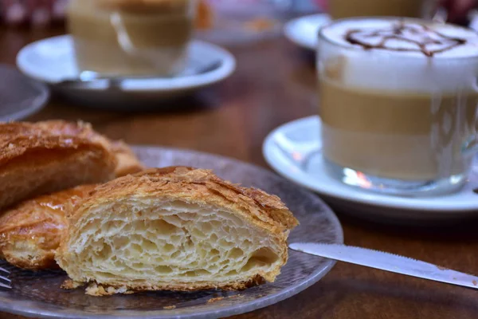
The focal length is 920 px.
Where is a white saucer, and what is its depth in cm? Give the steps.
Location: (64, 67)
Edge pixels: (18, 67), (227, 76)
Size in pixels = √((227 - 18)² + (76 - 67)²) = 209 px
True size ≈ 13.4 cm
Depth = focal length · true size / size in pixels = 920 · 13.4 / 209 = 59.0 cm
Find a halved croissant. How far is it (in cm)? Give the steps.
Location: (175, 234)
Edge pixels: (63, 239), (297, 222)
Size in pixels = √((297 - 63)² + (239 - 222)²) = 235 px
True size ≈ 9.2 cm
Depth = focal length · true size / size in pixels = 920 · 9.2 / 235 = 36.0 cm
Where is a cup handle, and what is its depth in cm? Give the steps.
Location: (122, 34)
Edge pixels: (112, 13), (132, 55)
Size in pixels = √((132 - 112)² + (55 - 13)²) = 47 px
True size ≈ 2.9 cm
Depth = focal length · true size / size in pixels = 920 · 2.9 / 47 = 56.8 cm
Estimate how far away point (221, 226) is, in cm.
36.2
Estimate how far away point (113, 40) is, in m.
0.567
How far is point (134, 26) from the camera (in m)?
0.562
